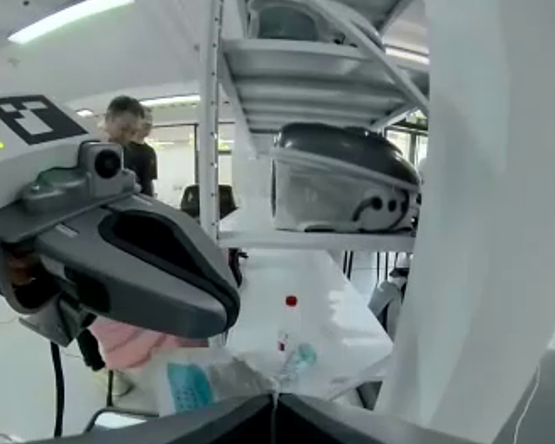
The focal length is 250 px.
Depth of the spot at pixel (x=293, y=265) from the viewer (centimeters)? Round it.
166 centimeters

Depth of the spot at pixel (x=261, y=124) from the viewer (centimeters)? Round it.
128 centimeters

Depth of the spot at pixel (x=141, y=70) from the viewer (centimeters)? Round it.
334 centimeters

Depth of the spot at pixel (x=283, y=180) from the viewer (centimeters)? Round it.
60 centimeters

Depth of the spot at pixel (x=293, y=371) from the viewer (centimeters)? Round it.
68 centimeters

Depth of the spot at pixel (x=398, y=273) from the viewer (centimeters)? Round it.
127 centimeters

